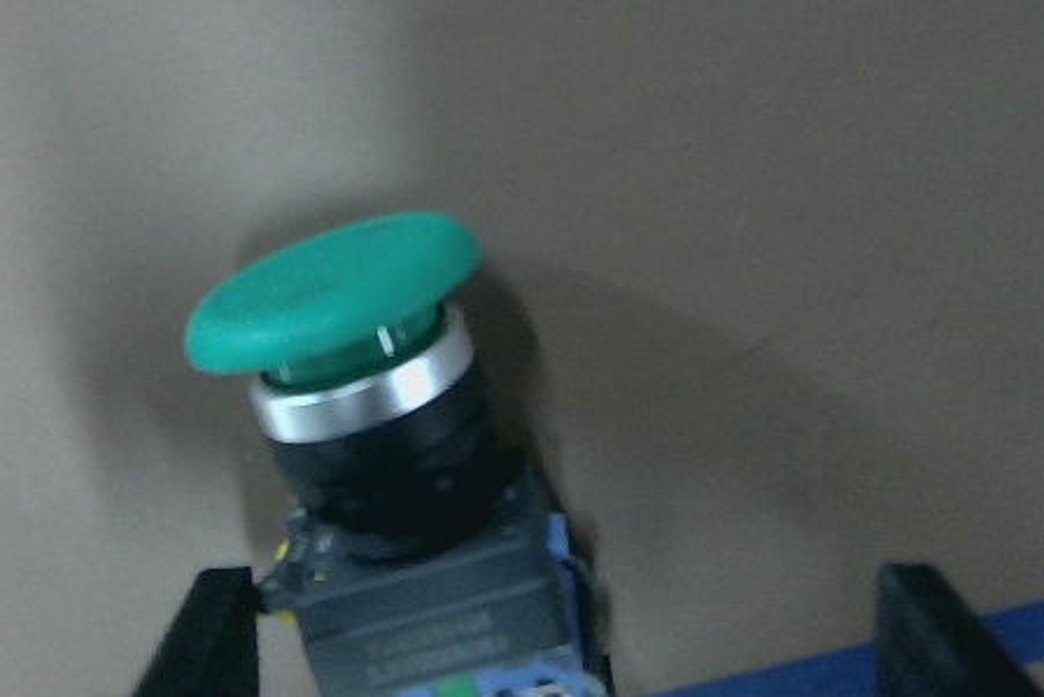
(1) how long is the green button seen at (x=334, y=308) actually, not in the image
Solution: 3.7 centimetres.
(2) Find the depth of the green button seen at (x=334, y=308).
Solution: 12.4 centimetres.
